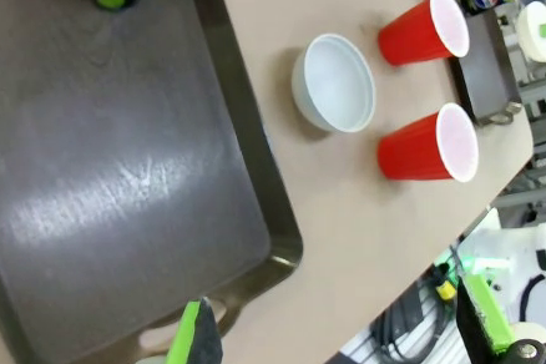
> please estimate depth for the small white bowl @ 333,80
The camera sees the small white bowl @ 333,80 at a depth of 557 millimeters.
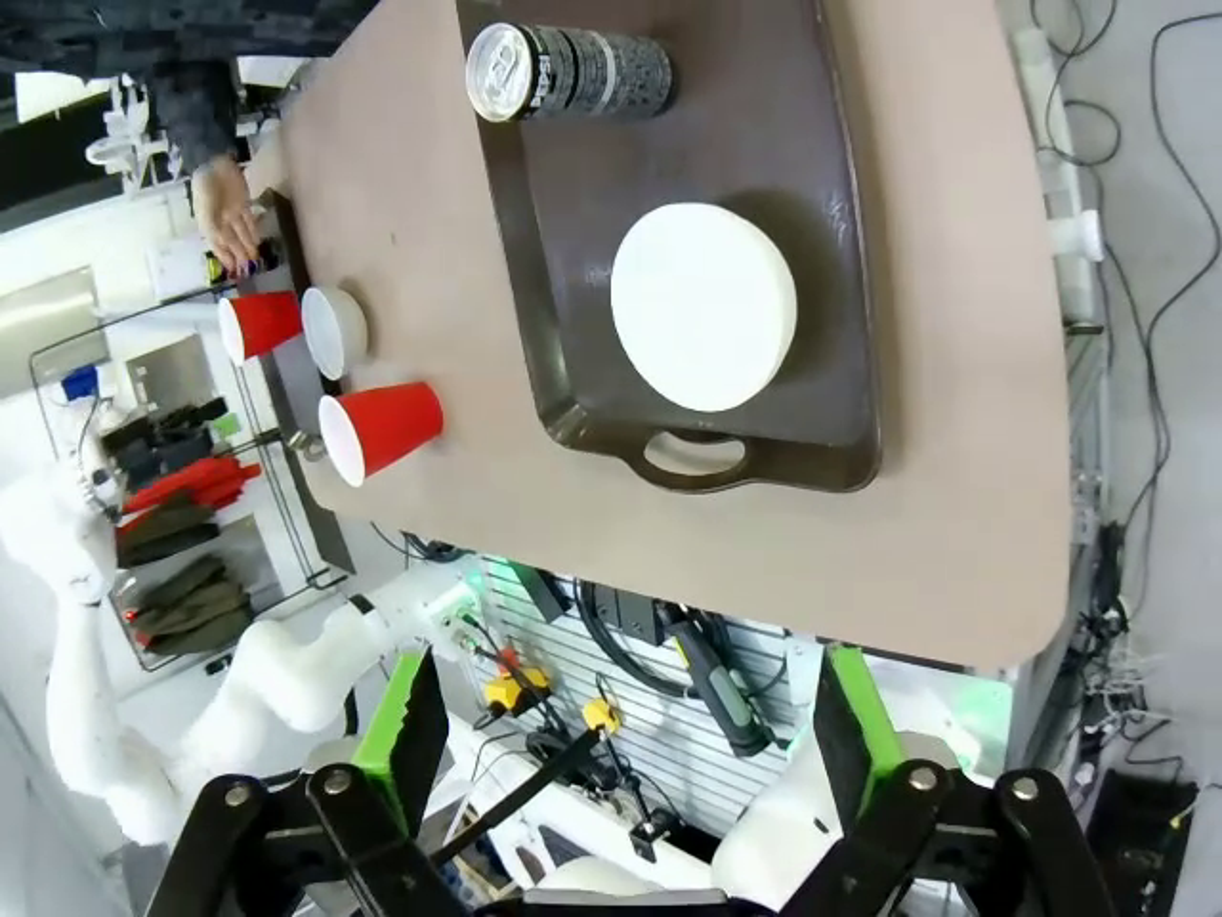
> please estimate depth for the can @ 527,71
The camera sees the can @ 527,71 at a depth of 287 millimeters.
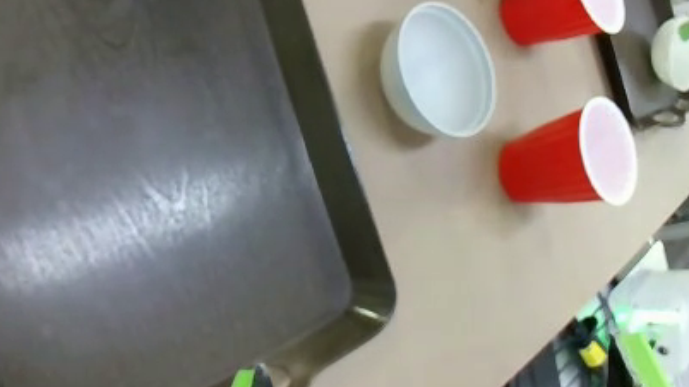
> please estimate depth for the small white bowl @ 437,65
The camera sees the small white bowl @ 437,65 at a depth of 553 millimeters.
